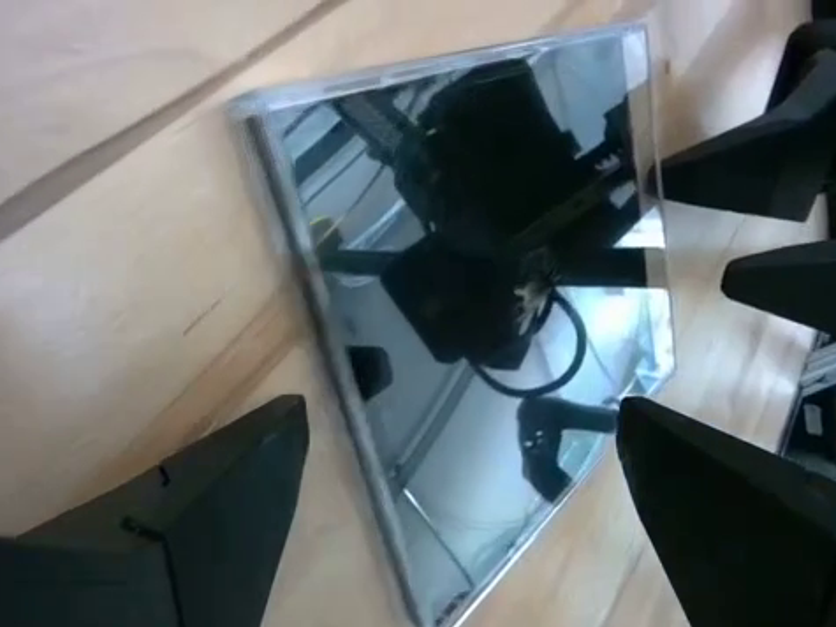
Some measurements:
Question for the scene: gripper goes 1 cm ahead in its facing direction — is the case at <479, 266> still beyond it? Yes
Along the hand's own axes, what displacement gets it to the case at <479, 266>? Right 0.5 cm, up 2.2 cm and forward 3.3 cm
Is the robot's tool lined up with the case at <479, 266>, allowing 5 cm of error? Yes
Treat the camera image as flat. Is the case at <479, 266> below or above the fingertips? Above
